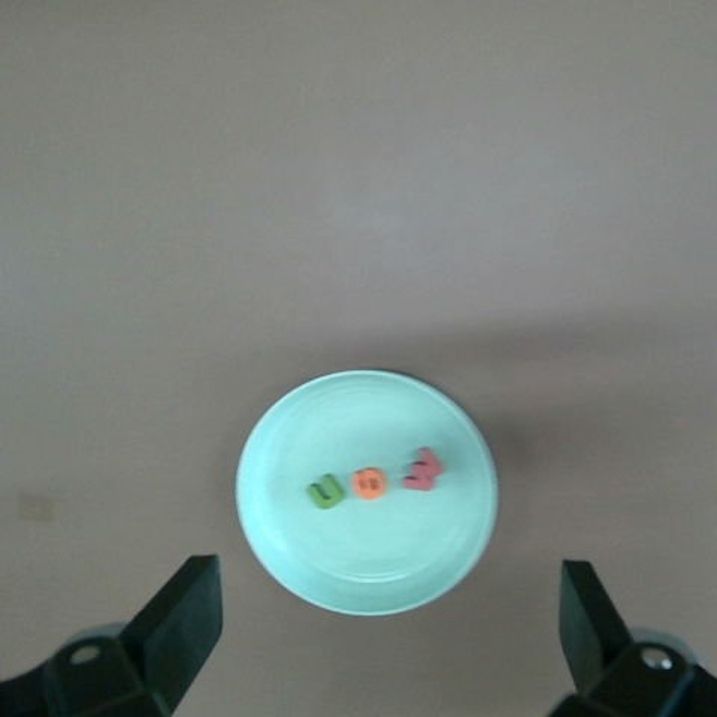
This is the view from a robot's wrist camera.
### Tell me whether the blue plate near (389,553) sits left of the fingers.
yep

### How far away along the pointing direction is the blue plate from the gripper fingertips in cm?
29.2

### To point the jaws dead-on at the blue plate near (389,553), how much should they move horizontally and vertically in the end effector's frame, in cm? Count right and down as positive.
-2.3, 13.1

